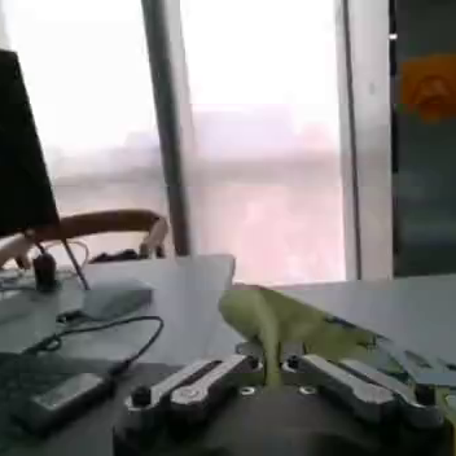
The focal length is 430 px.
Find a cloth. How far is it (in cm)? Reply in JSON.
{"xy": [439, 82], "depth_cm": 102.2}
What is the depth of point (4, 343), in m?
0.524
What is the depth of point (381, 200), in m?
1.094
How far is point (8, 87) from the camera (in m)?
0.757
